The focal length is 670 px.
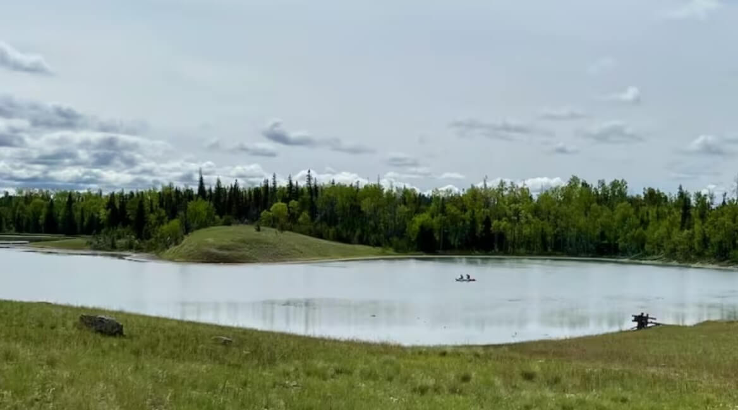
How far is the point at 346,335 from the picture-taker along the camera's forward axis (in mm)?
34969

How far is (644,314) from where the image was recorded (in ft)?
147

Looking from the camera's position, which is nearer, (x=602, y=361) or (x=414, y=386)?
(x=414, y=386)

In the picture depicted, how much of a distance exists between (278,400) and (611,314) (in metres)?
44.7

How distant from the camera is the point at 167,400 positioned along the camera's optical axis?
9641 millimetres

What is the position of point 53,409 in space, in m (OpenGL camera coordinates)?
(-3.93, -2.55, -8.38)

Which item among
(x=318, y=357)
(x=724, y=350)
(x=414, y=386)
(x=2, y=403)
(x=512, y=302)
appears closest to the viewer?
(x=2, y=403)

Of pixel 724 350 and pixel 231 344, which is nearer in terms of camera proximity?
pixel 231 344

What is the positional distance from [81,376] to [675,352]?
2385 cm

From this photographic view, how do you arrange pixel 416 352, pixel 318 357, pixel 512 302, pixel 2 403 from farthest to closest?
1. pixel 512 302
2. pixel 416 352
3. pixel 318 357
4. pixel 2 403

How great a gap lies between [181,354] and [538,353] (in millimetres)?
16136

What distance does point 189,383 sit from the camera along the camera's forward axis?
37.4ft

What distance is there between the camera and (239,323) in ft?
129

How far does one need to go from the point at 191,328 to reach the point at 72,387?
1444 centimetres

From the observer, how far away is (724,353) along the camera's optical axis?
26.0 m

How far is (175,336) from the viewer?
18.9 meters

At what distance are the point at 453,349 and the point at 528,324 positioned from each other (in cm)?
1995

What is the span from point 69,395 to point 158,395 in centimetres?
139

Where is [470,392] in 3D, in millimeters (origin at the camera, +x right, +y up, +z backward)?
(2024, -3745, -13445)

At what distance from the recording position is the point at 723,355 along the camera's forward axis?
82.9ft

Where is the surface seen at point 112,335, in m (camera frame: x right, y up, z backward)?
(-6.72, -3.41, -17.66)

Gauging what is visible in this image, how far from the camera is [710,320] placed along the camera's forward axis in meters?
44.7

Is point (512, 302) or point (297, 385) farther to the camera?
point (512, 302)
